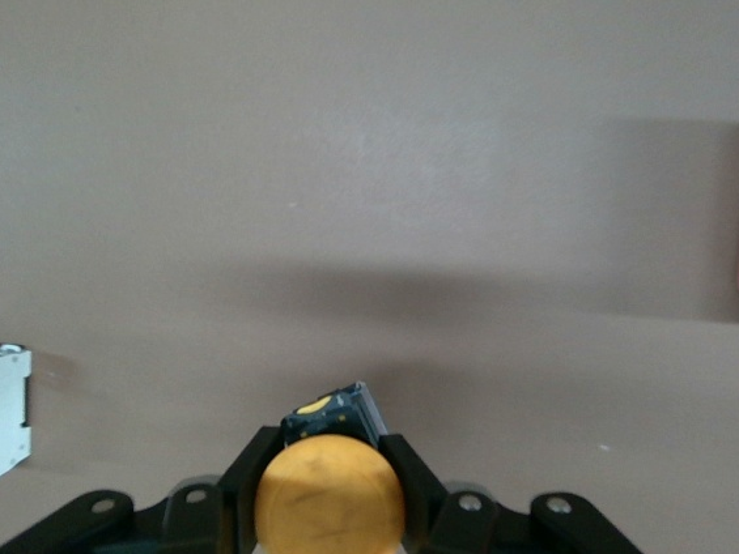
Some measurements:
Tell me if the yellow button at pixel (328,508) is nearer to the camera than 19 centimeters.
Yes.
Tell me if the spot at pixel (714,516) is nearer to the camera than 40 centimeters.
Yes.
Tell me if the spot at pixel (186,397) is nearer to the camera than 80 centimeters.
Yes.
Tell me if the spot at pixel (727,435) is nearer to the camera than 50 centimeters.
Yes.
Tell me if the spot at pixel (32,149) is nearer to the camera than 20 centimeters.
No.
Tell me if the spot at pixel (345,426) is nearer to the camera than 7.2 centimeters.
No.
